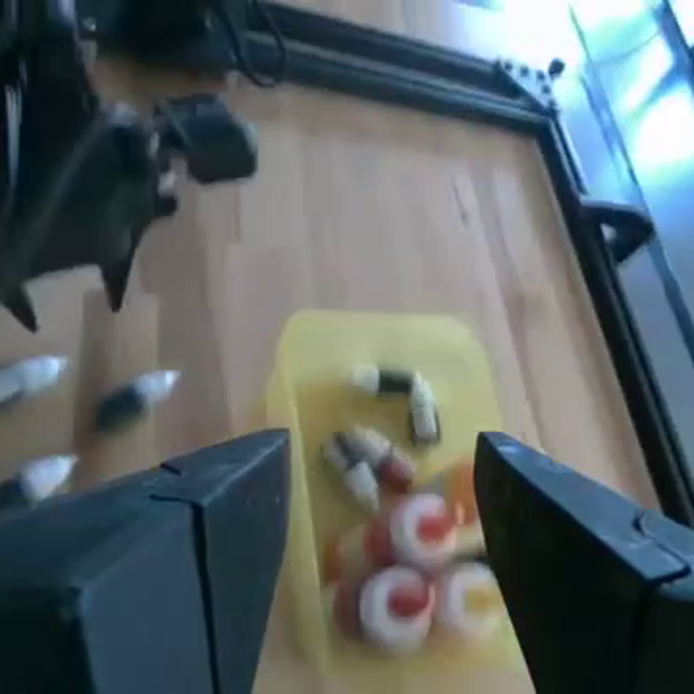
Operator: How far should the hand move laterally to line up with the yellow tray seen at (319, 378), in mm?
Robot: About 20 mm left, I think.
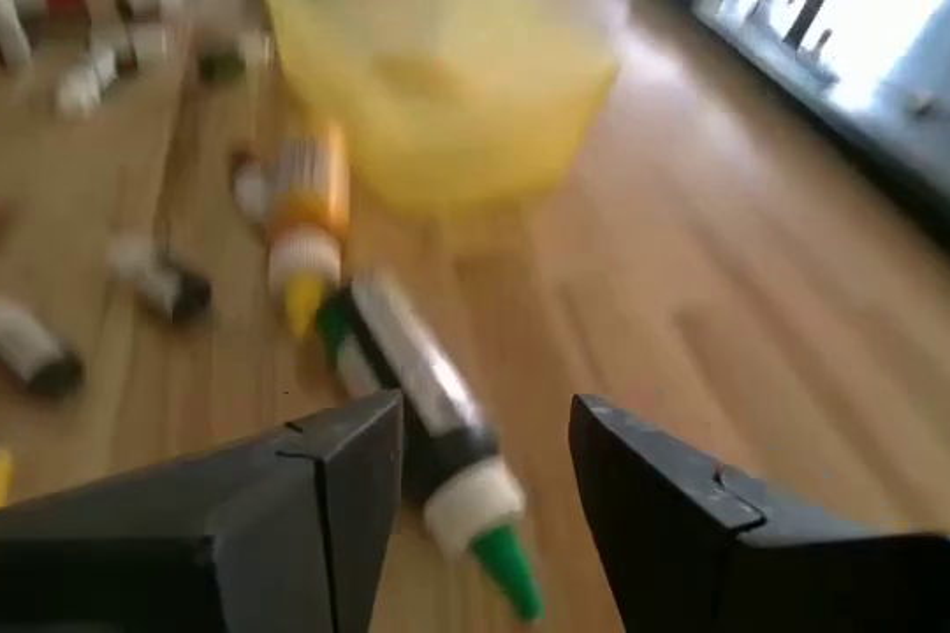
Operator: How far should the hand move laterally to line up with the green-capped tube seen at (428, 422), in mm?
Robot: About 14 mm left, I think.
